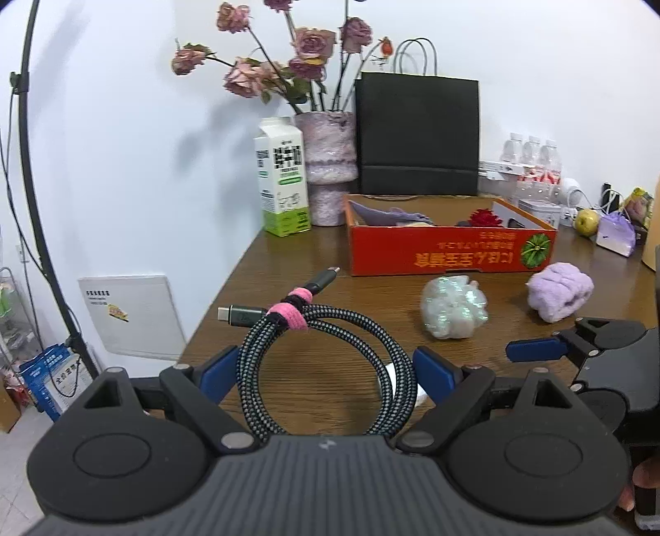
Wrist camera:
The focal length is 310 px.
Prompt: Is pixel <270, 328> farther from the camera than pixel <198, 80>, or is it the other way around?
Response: pixel <198, 80>

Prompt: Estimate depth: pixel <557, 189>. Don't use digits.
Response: sixty-three centimetres

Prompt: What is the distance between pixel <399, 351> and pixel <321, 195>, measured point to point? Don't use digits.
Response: fifty-one centimetres

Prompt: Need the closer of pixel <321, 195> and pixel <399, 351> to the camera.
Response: pixel <399, 351>

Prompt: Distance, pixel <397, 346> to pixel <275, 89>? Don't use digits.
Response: fifty-four centimetres

